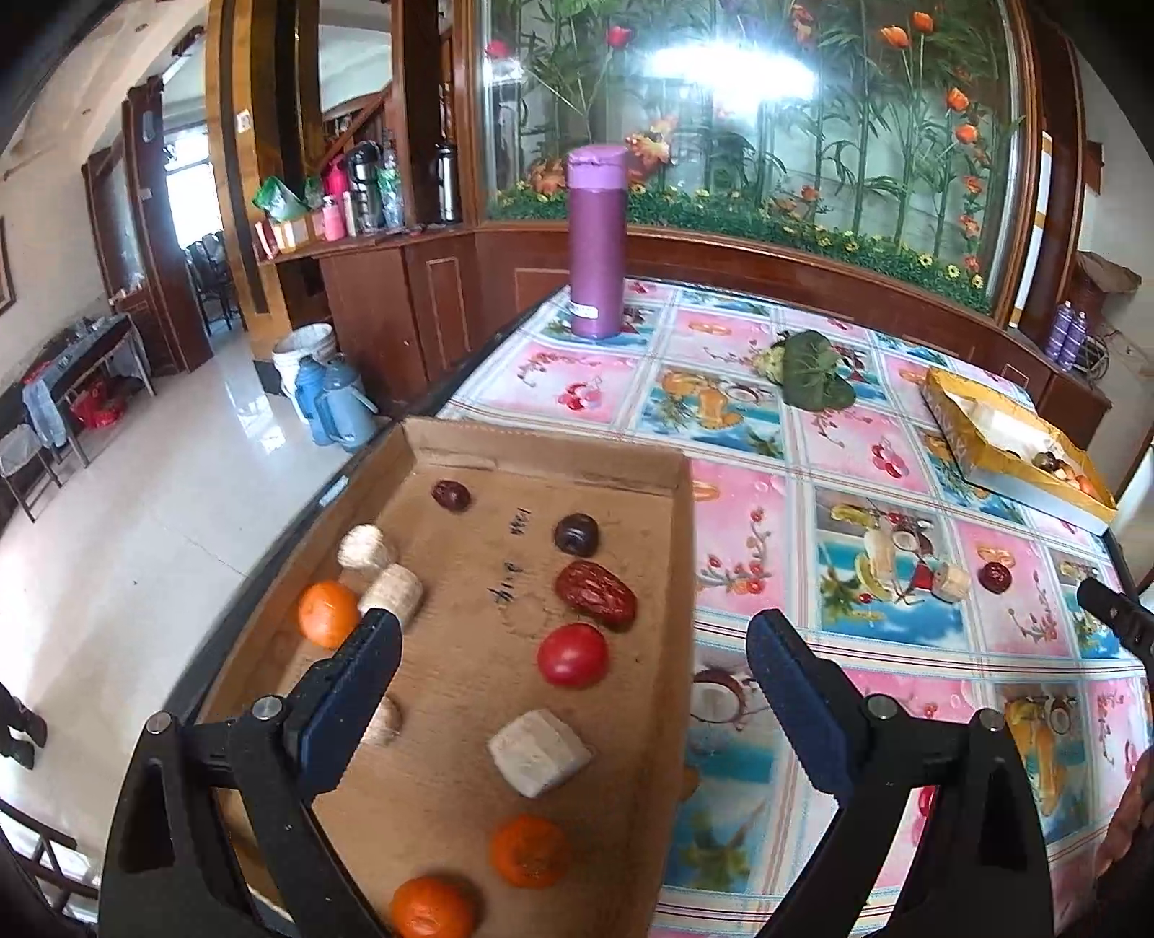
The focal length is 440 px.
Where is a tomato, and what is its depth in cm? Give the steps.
Pixel: (575, 653)
Edges: (537, 655), (608, 655)
Apparent span = 608 - 537 = 71 px
True span ≈ 3.2 cm
Depth = focal length × true span / apparent span = 440 × 3.2 / 71 = 19.8 cm
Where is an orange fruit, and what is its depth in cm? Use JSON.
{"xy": [326, 613], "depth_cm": 19.5}
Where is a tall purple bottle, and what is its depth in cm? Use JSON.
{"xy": [598, 180], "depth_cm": 37.3}
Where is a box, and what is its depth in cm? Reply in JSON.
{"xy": [415, 806], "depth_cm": 15.0}
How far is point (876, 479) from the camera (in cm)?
31.3
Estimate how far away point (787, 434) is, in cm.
36.0
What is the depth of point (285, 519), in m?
1.31
